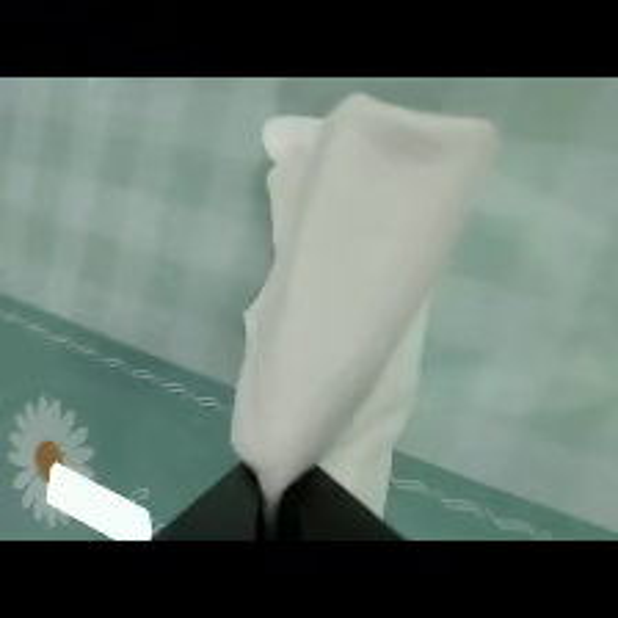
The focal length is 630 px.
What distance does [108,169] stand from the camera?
524mm

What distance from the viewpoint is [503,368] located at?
38.2cm

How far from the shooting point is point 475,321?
38.5cm

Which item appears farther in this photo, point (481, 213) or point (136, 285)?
point (136, 285)

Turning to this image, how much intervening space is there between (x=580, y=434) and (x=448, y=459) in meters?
0.080

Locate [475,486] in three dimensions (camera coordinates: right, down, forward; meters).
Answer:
(0.132, 0.092, 0.403)

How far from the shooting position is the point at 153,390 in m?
0.535

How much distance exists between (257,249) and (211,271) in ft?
0.153

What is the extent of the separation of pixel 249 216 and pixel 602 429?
0.267 meters

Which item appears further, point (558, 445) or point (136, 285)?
point (136, 285)

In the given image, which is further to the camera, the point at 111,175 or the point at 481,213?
the point at 111,175

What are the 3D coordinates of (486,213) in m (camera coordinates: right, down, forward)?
(0.128, -0.076, 0.370)

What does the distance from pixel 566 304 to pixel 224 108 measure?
0.881 feet

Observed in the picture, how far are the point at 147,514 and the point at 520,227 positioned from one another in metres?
0.382

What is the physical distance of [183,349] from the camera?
1.672 ft

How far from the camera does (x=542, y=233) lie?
356 millimetres

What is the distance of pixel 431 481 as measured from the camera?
0.416 metres

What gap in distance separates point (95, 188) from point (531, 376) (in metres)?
0.374

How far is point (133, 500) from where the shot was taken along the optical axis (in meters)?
0.563

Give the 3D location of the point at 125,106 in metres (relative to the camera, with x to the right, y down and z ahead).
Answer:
(-0.114, -0.189, 0.505)

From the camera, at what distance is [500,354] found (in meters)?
0.381
